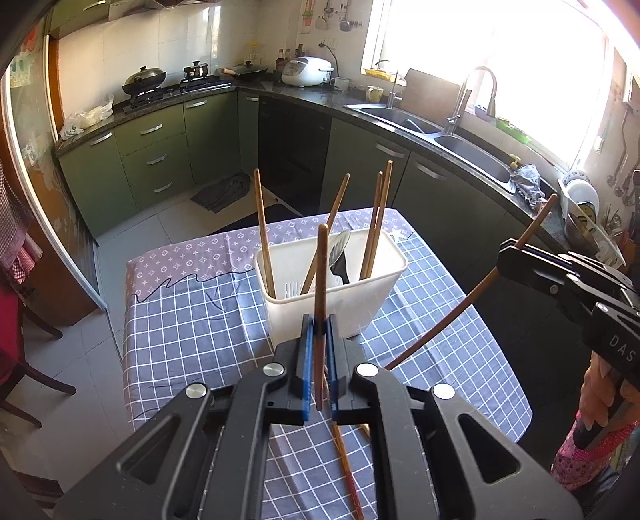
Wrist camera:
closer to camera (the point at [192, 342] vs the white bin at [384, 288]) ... the white bin at [384, 288]
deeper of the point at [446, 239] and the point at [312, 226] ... the point at [446, 239]
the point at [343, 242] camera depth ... 24.9 centimetres
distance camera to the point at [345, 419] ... 6.7 centimetres
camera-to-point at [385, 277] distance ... 22.4 centimetres
